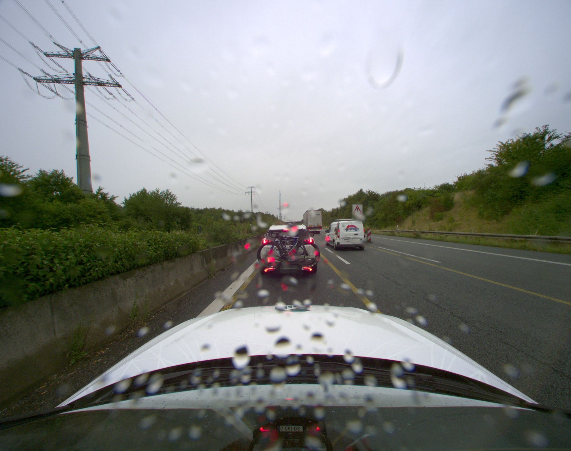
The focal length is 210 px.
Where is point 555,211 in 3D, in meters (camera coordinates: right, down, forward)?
(17.96, -0.82, 14.42)

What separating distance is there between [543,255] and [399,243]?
774 cm

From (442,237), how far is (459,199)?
1559cm

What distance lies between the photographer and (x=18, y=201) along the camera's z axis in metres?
19.4

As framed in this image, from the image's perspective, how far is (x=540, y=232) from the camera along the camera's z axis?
12857mm

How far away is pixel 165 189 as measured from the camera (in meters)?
40.4

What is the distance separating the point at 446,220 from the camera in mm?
25301

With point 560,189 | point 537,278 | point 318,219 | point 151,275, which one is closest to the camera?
point 151,275

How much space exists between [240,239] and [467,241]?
15931 mm

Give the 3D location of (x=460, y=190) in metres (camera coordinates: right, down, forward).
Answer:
(26.30, -5.08, 32.90)

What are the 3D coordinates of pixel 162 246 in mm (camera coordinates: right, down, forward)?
(-2724, 479, 4571)

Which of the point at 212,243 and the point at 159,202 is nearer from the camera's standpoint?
the point at 212,243

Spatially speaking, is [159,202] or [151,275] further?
[159,202]

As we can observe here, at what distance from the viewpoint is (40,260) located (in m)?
2.36

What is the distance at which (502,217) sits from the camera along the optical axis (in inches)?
744

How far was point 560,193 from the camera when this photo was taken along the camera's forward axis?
14.7 m

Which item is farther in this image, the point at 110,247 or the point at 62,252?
the point at 110,247

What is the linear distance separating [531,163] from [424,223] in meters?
12.1

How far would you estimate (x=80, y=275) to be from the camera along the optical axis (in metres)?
2.68

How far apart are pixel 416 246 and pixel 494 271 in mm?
7819

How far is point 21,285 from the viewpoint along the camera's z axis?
6.83ft

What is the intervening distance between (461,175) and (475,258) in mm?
38753

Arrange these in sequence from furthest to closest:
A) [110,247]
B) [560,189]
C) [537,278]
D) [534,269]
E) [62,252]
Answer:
[560,189] > [534,269] > [537,278] > [110,247] > [62,252]
